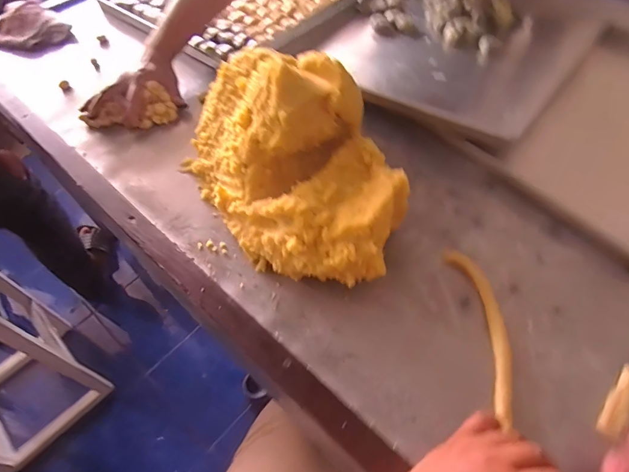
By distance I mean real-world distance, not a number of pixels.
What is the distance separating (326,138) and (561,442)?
0.471 meters

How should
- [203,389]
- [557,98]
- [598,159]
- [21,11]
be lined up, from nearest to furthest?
[598,159] → [557,98] → [21,11] → [203,389]

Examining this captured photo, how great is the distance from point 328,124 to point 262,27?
452 mm

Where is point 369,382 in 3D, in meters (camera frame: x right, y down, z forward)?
(0.065, 0.171, 0.473)

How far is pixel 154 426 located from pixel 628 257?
117.2 centimetres

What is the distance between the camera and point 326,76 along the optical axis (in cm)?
58.2

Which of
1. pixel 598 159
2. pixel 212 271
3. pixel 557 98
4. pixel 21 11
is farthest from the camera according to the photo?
pixel 21 11

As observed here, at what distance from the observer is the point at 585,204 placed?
599 millimetres

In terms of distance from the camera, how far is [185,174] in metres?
0.686

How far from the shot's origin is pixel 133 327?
1488 mm

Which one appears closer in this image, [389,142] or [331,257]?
[331,257]

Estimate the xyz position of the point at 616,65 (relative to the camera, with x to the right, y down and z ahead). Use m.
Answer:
(0.564, -0.318, 0.746)

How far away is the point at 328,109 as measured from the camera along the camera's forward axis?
1.842 feet

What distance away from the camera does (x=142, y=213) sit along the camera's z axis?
63.3 centimetres

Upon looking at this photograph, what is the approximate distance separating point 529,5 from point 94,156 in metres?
1.088

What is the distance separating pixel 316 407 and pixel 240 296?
177 mm

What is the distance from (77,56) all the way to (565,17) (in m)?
1.180

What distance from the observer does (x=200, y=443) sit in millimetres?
1097

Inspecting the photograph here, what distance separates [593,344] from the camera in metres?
0.479

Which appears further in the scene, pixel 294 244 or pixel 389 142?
pixel 389 142

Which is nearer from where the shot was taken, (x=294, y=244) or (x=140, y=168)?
(x=294, y=244)

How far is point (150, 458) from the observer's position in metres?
1.102

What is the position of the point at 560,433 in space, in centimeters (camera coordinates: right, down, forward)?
(25.9, 20.8, 42.1)
